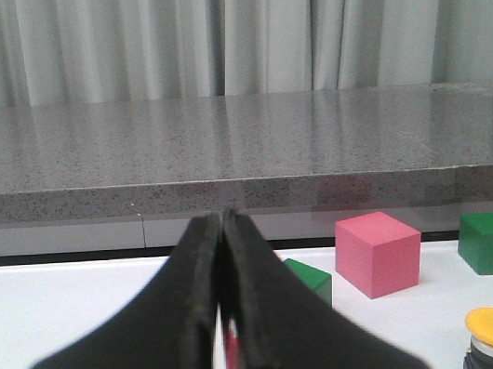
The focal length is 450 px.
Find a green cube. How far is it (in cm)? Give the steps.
Pixel: (488, 234)
Edges: (487, 213), (487, 274)
Apparent size = 274 − 213 = 61 px
Actual size ≈ 6.6 cm
Distance = focal length × actual size / apparent size = 450 × 6.6 / 61 = 48.7 cm
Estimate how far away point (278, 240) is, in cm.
55.8
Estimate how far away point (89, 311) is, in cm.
46.6
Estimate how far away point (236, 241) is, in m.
0.101
